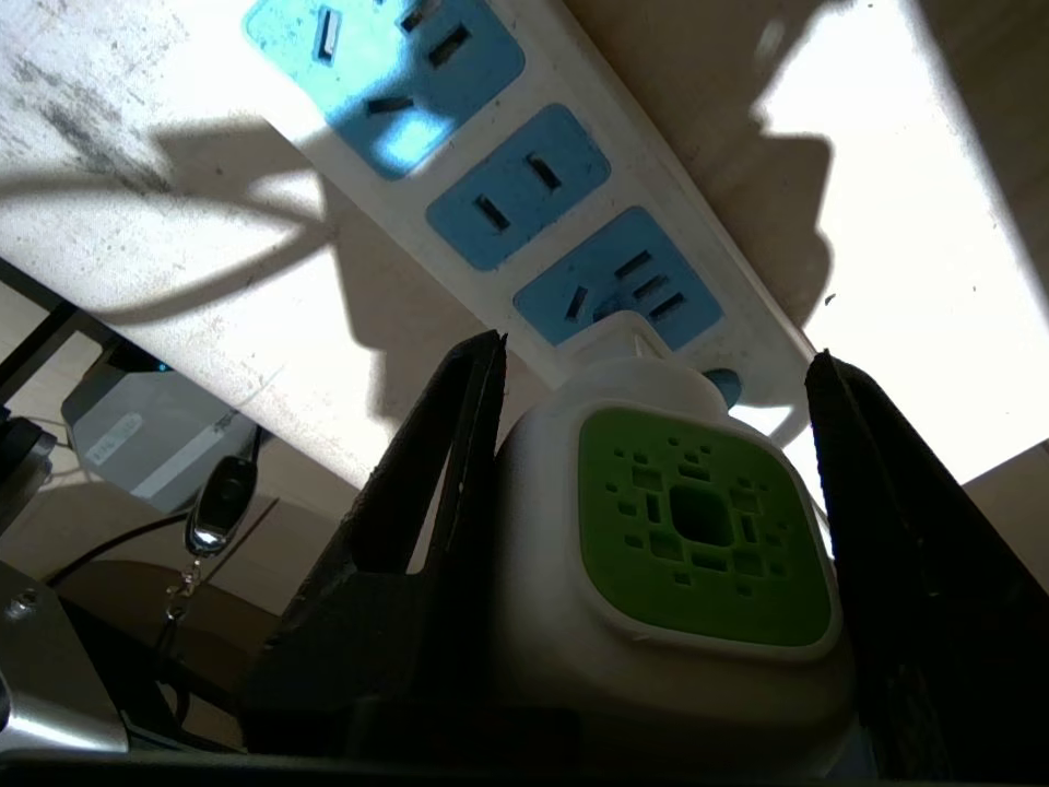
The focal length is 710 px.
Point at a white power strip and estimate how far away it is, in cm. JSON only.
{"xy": [754, 345], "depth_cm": 16.5}
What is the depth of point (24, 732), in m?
0.296
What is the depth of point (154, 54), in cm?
14.1
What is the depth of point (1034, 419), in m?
0.229
